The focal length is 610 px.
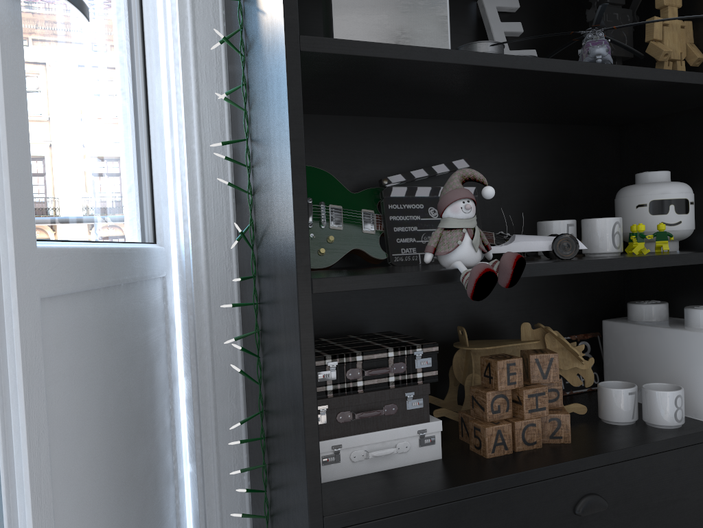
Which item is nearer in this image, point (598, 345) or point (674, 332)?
point (674, 332)

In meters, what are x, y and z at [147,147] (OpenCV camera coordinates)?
(-0.37, -0.22, 1.11)

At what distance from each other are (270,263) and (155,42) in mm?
562

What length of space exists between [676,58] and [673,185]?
0.26 m

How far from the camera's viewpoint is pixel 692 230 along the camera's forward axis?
3.78 ft

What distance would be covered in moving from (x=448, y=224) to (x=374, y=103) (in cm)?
31

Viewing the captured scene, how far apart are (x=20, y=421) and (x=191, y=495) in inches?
26.4

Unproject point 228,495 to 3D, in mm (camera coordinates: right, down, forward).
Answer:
(-220, 405, 1092)

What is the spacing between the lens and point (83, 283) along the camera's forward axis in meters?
0.75

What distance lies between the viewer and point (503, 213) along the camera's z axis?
127 centimetres

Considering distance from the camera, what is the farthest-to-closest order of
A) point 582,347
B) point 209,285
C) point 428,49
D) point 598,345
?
1. point 598,345
2. point 582,347
3. point 209,285
4. point 428,49

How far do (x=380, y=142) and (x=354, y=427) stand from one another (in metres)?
0.54

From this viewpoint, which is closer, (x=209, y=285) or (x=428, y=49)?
(x=428, y=49)

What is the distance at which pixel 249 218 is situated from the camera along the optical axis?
0.97 meters

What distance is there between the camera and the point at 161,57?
1.19 m

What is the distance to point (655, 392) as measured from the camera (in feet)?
3.47

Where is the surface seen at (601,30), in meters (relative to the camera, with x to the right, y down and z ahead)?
(0.44, -0.42, 1.08)

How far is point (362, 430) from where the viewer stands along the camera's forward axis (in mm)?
907

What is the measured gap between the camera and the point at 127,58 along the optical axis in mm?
1018

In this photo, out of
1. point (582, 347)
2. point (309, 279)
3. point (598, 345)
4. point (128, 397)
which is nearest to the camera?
point (309, 279)

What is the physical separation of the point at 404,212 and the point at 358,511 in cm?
52

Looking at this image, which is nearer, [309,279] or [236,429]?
[309,279]

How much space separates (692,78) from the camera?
3.32ft
